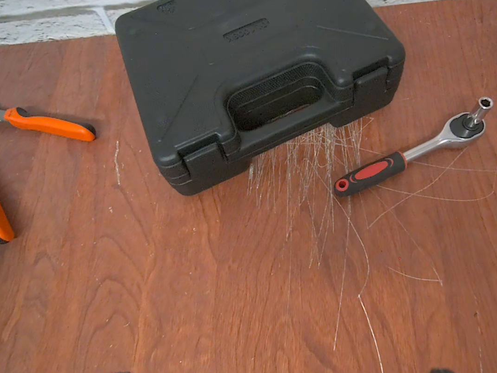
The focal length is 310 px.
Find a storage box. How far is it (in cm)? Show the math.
Location: (264, 56)
Endpoints: (139, 112), (376, 15)
Span in pixels = √((376 - 139)² + (112 - 15)²) = 256 px
Actual span ≈ 23.0 cm
Distance = focal length · actual span / span in pixels = 310 · 23.0 / 256 = 27.9 cm
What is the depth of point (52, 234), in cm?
30.8
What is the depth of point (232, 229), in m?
0.289
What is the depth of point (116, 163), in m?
0.332
